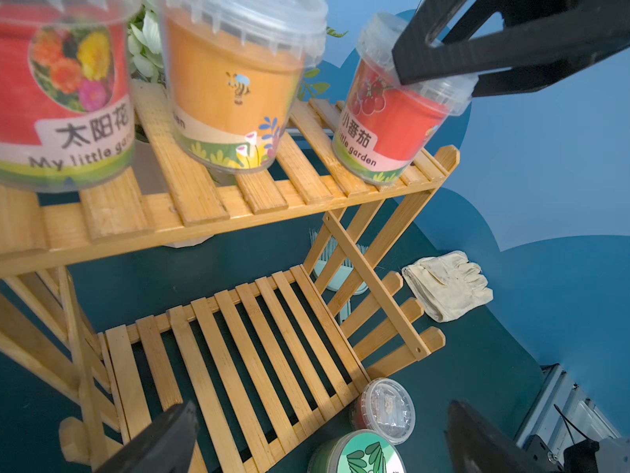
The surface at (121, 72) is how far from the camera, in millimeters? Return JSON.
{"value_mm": 93}
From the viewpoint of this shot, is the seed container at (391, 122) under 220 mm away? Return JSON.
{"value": true}
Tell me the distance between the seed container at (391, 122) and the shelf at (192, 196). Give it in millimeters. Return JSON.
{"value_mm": 107}
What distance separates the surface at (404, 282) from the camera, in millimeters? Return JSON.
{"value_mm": 527}
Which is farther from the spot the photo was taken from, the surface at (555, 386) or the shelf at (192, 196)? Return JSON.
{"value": "surface at (555, 386)"}
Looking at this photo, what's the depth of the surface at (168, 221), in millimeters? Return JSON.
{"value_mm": 111}
